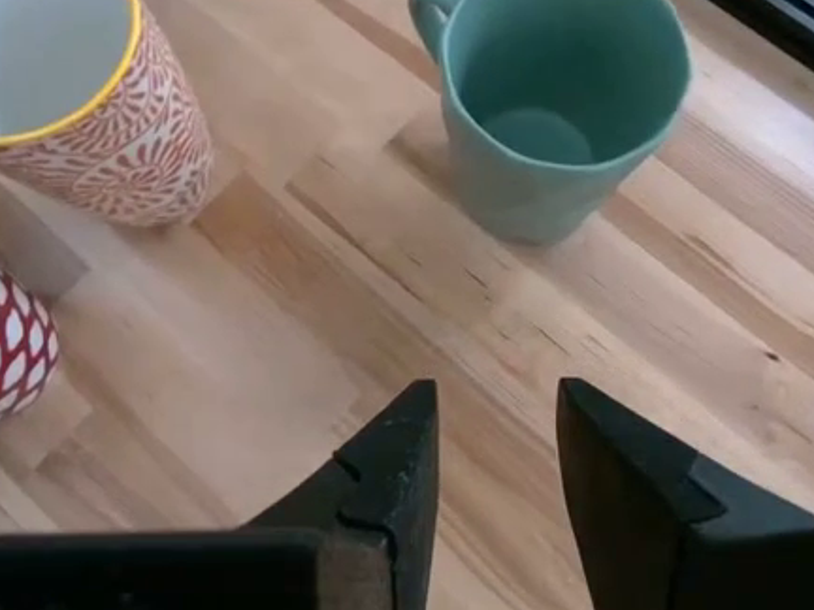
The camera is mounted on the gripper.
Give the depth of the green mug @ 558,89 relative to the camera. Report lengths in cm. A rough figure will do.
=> 29 cm
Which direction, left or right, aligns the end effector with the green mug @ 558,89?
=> Right
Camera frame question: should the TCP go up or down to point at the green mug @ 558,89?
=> Up
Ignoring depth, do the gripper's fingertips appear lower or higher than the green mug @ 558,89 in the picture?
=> Lower
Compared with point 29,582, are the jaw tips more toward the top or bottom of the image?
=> Top
